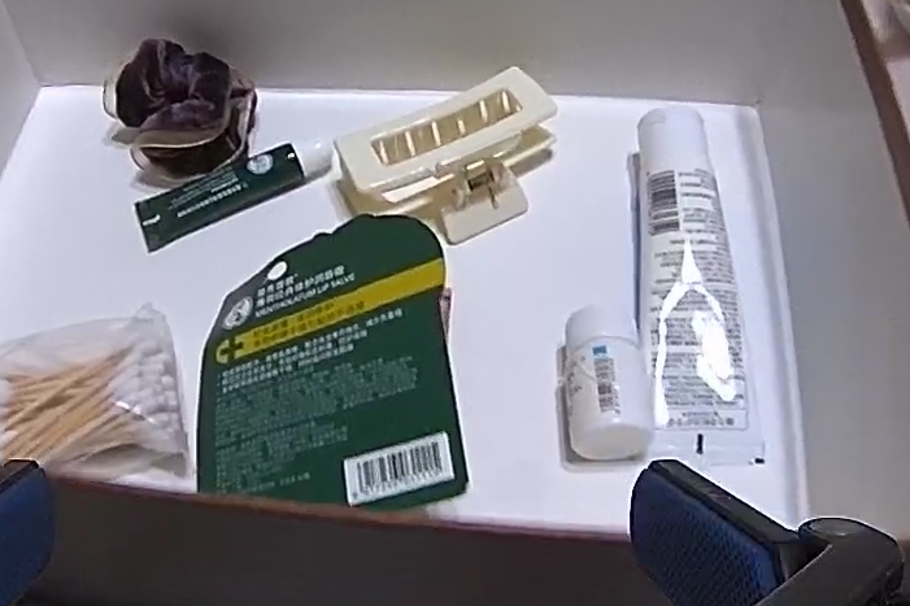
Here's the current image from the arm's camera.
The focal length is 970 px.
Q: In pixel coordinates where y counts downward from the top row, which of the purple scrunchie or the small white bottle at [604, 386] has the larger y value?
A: the small white bottle
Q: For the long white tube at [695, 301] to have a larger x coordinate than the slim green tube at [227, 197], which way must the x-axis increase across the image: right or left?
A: right
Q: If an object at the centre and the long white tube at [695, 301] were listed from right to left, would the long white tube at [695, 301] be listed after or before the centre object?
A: before
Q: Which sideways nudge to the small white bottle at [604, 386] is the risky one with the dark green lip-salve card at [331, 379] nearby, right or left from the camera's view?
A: left
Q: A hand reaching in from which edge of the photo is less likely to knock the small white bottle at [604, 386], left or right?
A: left
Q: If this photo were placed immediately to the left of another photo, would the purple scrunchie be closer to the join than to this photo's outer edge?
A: no
